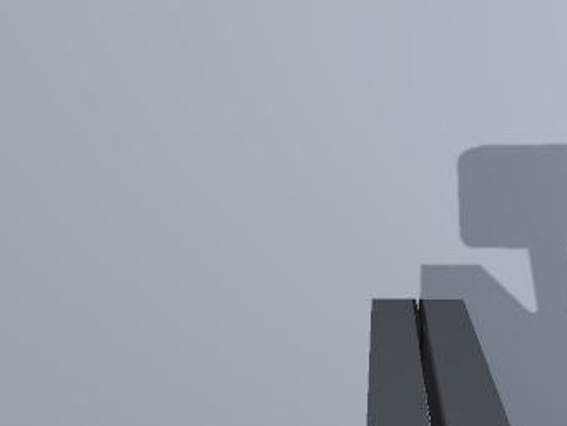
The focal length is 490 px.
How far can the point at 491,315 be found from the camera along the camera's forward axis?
0.20m

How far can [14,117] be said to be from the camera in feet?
0.73

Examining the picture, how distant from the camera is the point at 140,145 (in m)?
0.21

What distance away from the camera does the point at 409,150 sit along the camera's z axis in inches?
7.50

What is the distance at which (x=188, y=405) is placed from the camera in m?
0.25

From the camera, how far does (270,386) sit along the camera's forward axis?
0.24 metres

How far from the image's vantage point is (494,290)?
19.9cm

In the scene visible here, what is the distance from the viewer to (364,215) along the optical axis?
0.20 metres
